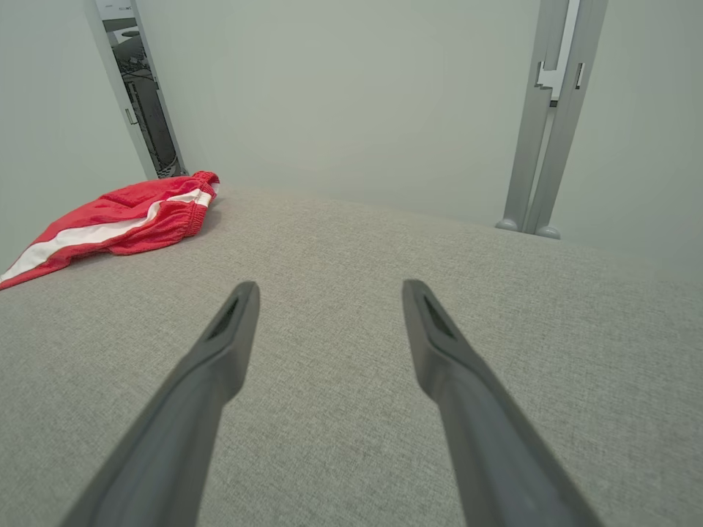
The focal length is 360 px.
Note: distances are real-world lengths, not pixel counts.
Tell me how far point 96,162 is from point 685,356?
3.287 ft

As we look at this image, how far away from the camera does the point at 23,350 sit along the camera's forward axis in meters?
0.294

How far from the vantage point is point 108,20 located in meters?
0.868

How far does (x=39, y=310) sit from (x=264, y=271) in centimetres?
23.7

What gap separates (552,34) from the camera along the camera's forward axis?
0.529 metres

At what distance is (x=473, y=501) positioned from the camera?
65 mm

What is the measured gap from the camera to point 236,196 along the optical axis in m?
0.546

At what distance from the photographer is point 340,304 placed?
1.005 feet

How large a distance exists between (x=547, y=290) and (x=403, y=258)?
0.124 metres

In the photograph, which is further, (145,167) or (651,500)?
(145,167)

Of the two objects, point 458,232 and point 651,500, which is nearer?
point 651,500

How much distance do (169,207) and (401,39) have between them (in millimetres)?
489

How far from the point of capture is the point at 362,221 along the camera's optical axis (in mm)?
448

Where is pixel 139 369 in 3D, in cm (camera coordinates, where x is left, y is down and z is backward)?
(16.4, 8.3, -26.5)

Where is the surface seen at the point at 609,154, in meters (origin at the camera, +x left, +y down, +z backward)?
(-0.387, -0.163, -0.570)

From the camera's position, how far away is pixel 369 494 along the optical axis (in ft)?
0.617

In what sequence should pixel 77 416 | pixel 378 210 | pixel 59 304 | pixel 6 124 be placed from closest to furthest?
pixel 77 416 < pixel 59 304 < pixel 378 210 < pixel 6 124

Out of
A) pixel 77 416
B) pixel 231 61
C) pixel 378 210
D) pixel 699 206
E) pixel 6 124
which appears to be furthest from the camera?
pixel 231 61

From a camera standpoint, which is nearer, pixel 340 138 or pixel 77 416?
pixel 77 416

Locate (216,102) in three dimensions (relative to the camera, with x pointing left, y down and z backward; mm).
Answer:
(354, -426, -918)

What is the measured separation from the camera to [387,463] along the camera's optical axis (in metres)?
0.200

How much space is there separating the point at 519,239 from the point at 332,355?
0.799 ft

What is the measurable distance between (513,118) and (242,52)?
59.9cm
